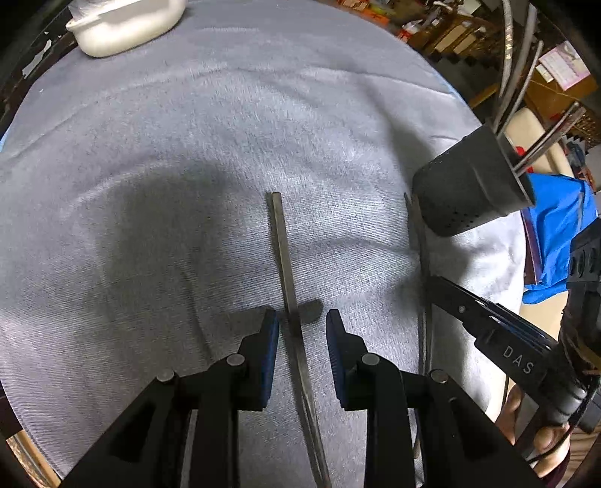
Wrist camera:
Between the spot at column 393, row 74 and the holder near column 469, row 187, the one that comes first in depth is the holder near column 469, row 187.
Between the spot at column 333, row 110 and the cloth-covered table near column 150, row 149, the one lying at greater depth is the spot at column 333, row 110.
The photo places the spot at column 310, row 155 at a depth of 6.5 inches.
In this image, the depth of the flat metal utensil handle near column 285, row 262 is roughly 5.6 inches.
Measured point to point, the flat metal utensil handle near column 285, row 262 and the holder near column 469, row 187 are 6.0 inches apart.
